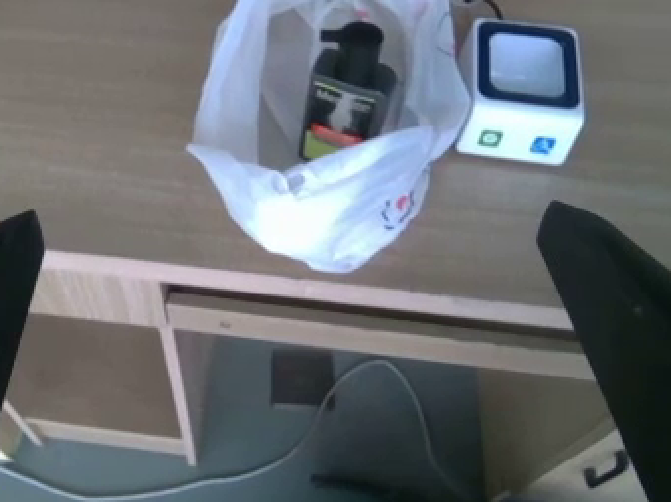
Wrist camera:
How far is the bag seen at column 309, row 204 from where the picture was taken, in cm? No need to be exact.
44 cm
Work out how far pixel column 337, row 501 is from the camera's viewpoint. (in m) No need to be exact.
1.11 m
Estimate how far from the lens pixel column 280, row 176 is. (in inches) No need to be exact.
17 in
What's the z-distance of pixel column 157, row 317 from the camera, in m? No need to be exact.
0.62 m
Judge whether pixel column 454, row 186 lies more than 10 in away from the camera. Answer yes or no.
yes
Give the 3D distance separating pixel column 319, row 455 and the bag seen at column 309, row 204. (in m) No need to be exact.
0.81 m
